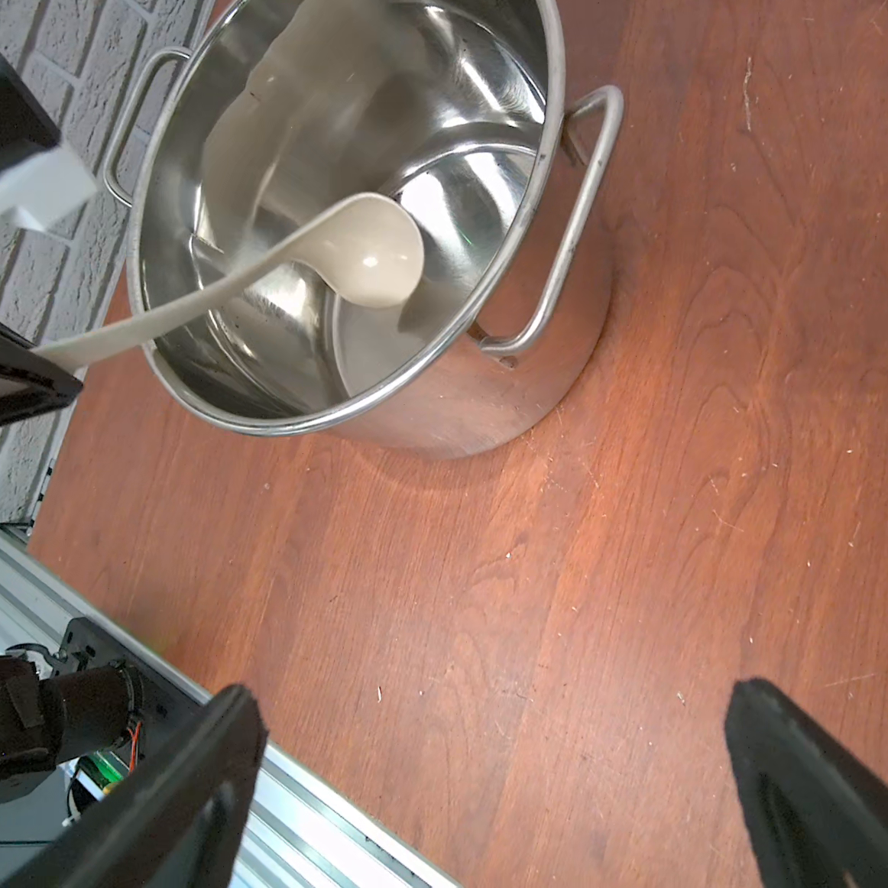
For the jaws to reach the spoon at (358, 243), they need to travel 0.10 m to the left, 0.03 m up and 0.29 m forward.
For the jaws to reach the steel pot at (358, 80), they need to travel 0.10 m to the left, 0.13 m up and 0.36 m forward.
